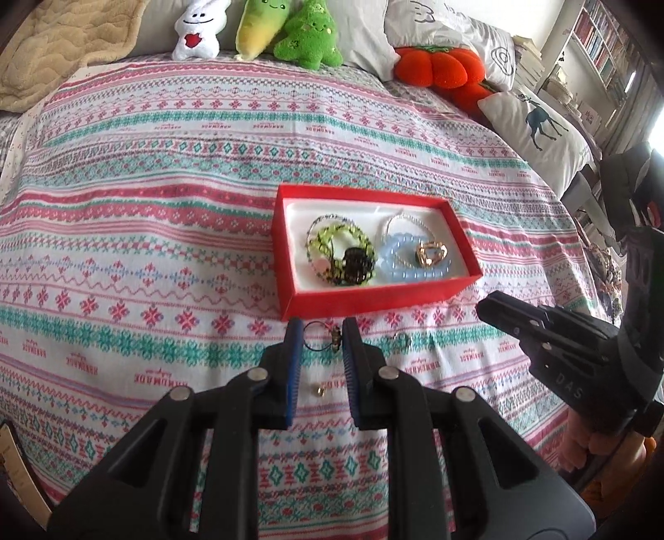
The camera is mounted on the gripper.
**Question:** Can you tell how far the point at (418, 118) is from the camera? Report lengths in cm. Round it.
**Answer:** About 40 centimeters.

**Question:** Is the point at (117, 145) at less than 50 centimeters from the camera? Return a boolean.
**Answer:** True

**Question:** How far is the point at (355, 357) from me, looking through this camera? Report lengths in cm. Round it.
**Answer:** About 8 centimeters.

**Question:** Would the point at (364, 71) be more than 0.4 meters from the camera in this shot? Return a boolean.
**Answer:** True

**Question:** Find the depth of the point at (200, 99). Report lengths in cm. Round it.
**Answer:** About 29 centimeters.

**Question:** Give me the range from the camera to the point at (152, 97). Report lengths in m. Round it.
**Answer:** About 0.27 meters.

